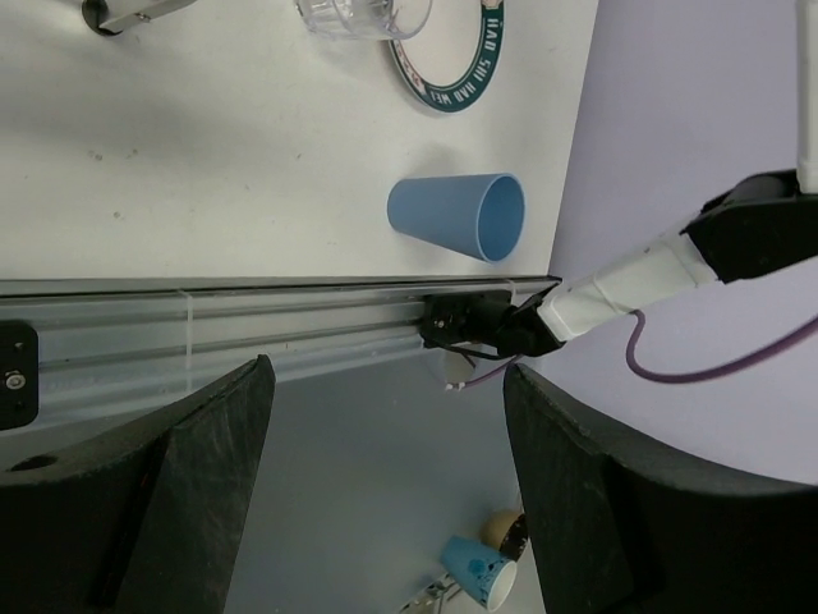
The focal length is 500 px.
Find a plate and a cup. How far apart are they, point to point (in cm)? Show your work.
Plate: pixel (447, 64), depth ~ 55.4 cm
Cup: pixel (467, 214), depth ~ 46.2 cm
Difference in the image plane ~ 18.5 cm
Depth difference = 55.4 - 46.2 = 9.2 cm
Straight-line distance = sqrt(difference in the image plane**2 + depth difference**2) = sqrt(18.5**2 + 9.2**2) = 20.7 cm
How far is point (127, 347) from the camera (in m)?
0.37
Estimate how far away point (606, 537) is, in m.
0.07
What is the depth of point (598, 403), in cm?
88.8
